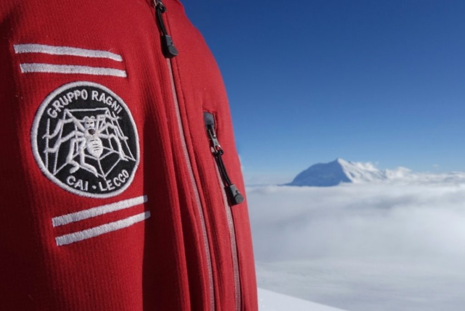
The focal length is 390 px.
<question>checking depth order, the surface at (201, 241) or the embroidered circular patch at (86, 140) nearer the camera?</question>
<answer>The embroidered circular patch at (86, 140).</answer>
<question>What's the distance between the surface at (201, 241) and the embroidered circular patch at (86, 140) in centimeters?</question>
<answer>12.5 cm.</answer>
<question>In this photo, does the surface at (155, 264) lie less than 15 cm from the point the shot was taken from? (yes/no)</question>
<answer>No.</answer>
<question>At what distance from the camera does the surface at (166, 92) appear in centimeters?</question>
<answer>32.3 cm.</answer>
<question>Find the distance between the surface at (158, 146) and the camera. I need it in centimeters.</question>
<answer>29.8 cm.</answer>
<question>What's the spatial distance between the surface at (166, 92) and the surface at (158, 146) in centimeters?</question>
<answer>5.2 cm.</answer>
